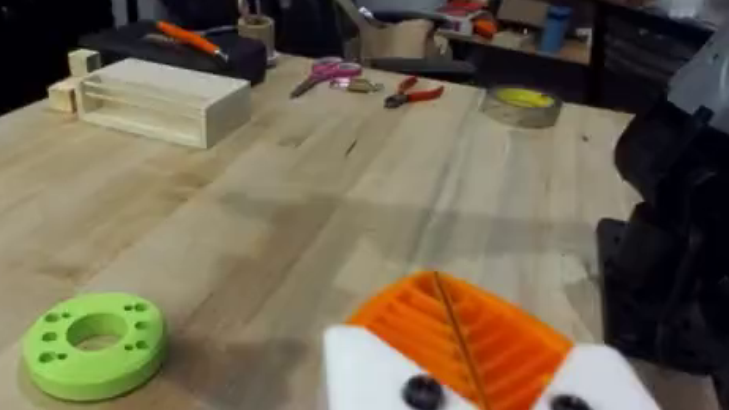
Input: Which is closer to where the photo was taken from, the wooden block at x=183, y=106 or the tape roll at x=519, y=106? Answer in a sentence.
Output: It's the wooden block.
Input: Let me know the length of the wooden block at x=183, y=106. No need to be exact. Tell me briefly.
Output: 8 in or so.
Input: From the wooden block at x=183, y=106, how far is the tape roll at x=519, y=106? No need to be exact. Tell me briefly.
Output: About 18 in.
